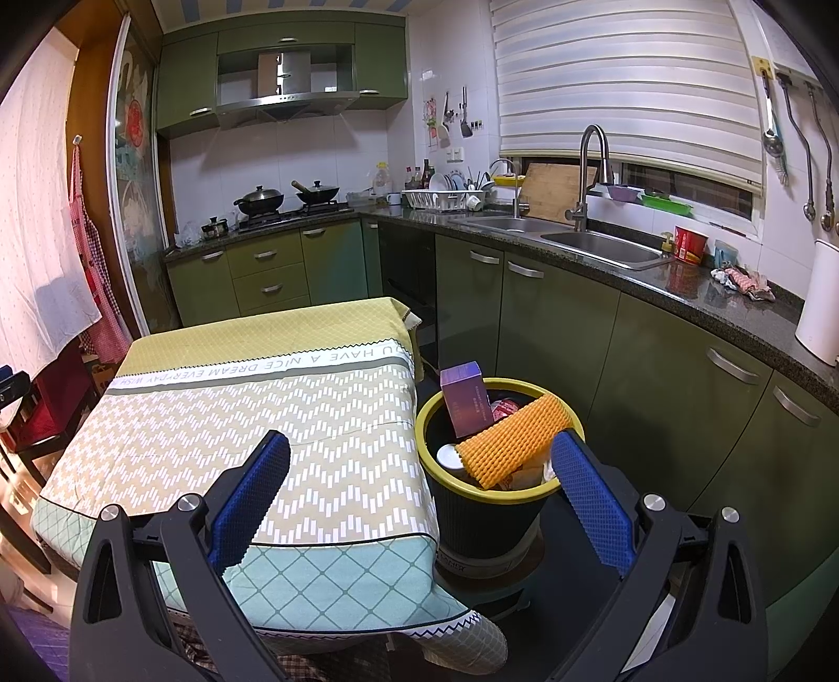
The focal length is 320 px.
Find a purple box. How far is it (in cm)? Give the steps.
Pixel: (466, 400)
Opposite edges: (446, 405), (487, 393)
Size in the image = sqrt((487 - 446)^2 + (405 - 393)^2) = 43 px
Actual size: about 5.4 cm
Distance = focal length * actual size / size in the image = 320 * 5.4 / 43 = 40.2 cm
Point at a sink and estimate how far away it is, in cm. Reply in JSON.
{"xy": [592, 246], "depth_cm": 84.3}
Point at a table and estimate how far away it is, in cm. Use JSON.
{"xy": [220, 419], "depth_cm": 36.9}
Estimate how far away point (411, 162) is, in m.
2.035
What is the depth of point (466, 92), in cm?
146.6
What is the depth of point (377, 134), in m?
2.178
